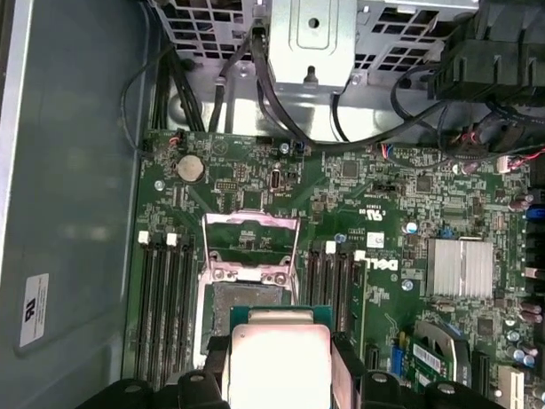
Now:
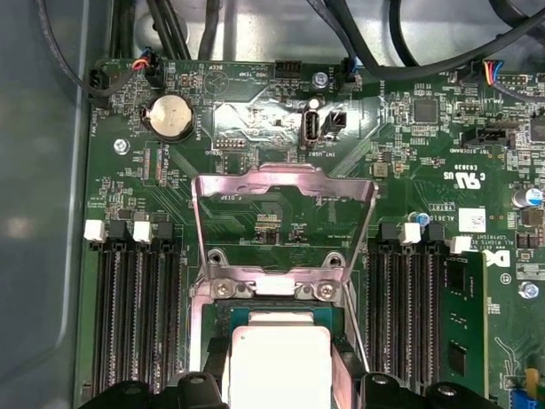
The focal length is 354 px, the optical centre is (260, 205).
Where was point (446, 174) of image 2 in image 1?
[360, 210]
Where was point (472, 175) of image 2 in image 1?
[377, 211]
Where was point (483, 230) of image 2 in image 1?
[382, 246]
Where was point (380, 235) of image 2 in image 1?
[311, 248]
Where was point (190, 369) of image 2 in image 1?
[196, 324]
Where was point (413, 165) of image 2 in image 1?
[340, 204]
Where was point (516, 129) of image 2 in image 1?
[407, 183]
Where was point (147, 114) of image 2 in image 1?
[176, 167]
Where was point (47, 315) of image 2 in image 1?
[115, 285]
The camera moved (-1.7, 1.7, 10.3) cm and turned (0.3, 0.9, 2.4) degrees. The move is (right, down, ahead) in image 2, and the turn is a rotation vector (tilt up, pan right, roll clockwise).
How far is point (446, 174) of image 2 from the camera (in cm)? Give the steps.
In image 1: (360, 210)
Lens distortion: small
Corrected for the turn = (360, 210) rotated by (-0.3, -0.9, -2.4) degrees = (354, 208)
Parallax in x = 354 - 446 = -92 px
Pixels from centre = 354 - 260 = 94 px
Depth = (focal length · move right - pixels from centre · move ahead) / parallax = (354 · (-1.7) - 94 · 10.3) / (-92) = (-601.8 - 968.2) / (-92) = -1570 / (-92) = 17.1 cm
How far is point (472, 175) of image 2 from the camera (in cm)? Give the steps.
In image 1: (377, 211)
Lens distortion: small
Corrected for the turn = (377, 211) rotated by (-0.3, -0.9, -2.4) degrees = (371, 208)
Parallax in x = 371 - 472 = -101 px
Pixels from centre = 371 - 260 = 111 px
Depth = (focal length · move right - pixels from centre · move ahead) / parallax = (354 · (-1.7) - 111 · 10.3) / (-101) = (-601.8 - 1143.3) / (-101) = -1745.1 / (-101) = 17.3 cm
